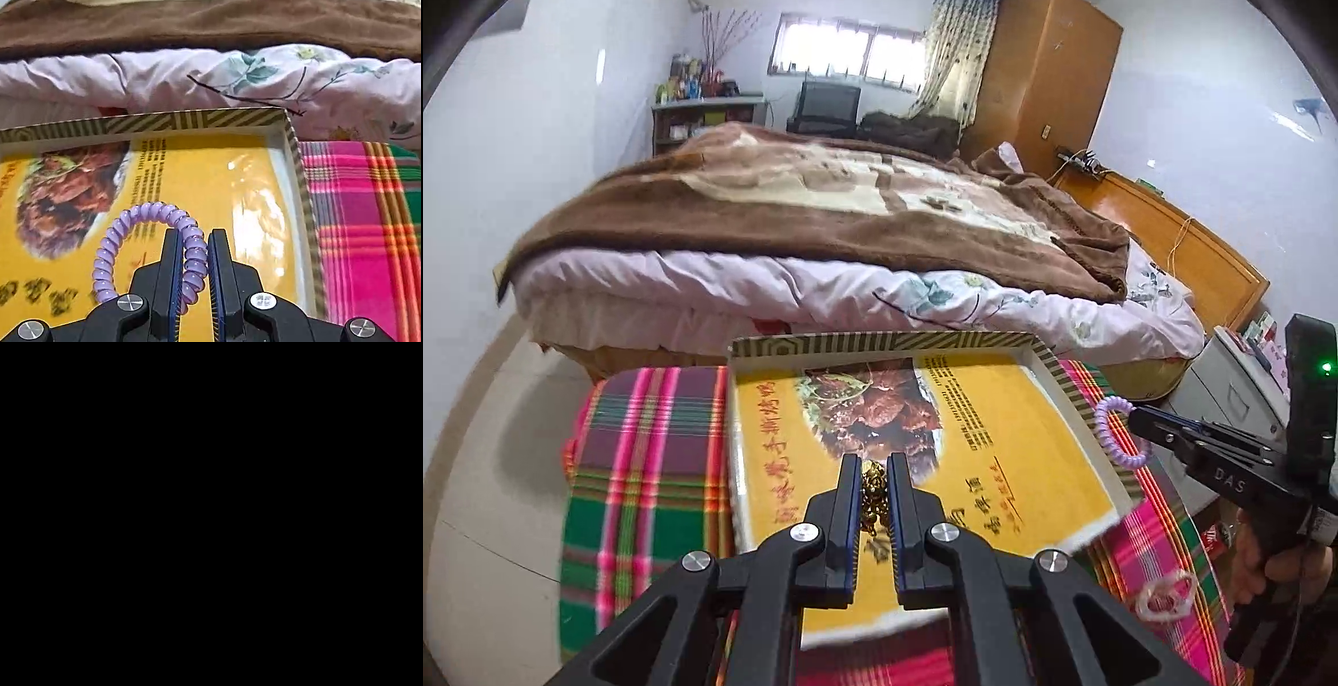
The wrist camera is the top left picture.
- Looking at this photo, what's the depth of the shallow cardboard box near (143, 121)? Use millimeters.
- Maybe 300mm.
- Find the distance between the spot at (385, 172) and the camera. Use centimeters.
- Roughly 26.9cm from the viewpoint.
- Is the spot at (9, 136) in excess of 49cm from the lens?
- No.
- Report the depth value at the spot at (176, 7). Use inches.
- Approximately 26.6in.
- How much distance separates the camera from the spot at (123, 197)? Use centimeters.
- That's 27.1cm.
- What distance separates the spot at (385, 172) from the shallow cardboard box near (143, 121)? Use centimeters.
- roughly 23.5cm
